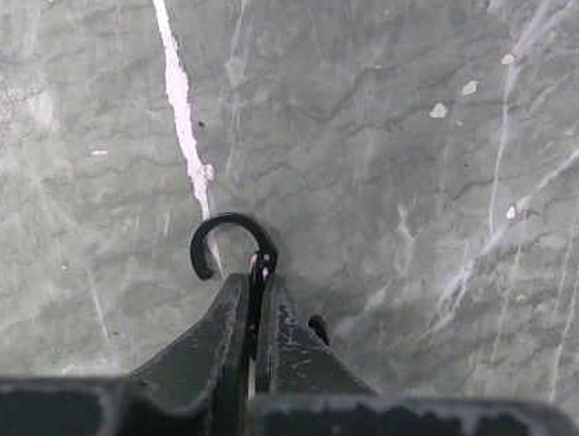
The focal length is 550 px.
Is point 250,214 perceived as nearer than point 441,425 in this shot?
No

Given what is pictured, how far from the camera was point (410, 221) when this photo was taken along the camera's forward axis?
6.08 inches

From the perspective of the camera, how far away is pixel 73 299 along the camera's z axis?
0.153m

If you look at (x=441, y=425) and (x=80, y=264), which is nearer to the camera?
(x=441, y=425)

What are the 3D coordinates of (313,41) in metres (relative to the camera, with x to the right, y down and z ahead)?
(0.006, -0.048, 0.150)

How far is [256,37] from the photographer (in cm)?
15.0

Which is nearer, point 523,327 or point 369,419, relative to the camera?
point 369,419

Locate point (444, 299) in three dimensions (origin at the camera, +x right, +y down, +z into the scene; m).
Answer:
(0.044, 0.023, 0.156)

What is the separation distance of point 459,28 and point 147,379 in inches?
4.93

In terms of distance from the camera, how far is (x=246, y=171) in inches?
5.99

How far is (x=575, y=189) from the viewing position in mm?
155

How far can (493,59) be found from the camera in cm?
15.2

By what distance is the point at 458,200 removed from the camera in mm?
155

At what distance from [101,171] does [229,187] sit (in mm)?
36

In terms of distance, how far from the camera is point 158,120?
15.0 centimetres

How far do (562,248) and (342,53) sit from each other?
8.4cm

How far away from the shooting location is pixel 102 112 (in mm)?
150

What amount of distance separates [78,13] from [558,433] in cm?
15.3

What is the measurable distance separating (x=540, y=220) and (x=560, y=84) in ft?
0.126

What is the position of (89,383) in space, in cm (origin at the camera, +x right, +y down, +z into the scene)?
(-1.3, 1.1, 3.6)

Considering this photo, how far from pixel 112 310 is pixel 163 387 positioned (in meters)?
0.087
